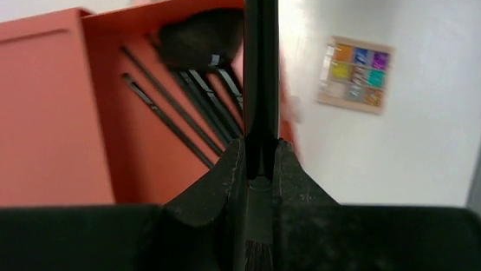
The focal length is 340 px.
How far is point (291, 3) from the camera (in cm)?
35.7
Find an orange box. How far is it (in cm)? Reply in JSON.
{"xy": [81, 142], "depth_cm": 21.8}
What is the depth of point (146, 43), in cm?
28.2
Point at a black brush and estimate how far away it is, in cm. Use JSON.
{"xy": [130, 81], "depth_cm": 28.2}
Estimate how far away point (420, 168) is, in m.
0.36
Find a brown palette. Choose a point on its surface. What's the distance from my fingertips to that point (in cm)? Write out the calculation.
Where the fingertips would meet: pixel (265, 148), depth ≈ 14.9 cm
Brown palette: pixel (357, 66), depth ≈ 35.5 cm
Forward = object depth - fingertip depth = 35.5 - 14.9 = 20.6 cm
Right of the fingertips ≈ 8.7 cm
Down from the fingertips ≈ -5.9 cm
Total distance = sqrt(forward^2 + right^2 + down^2) = sqrt(20.6^2 + 8.7^2 + (-5.9)^2) = 23.1 cm
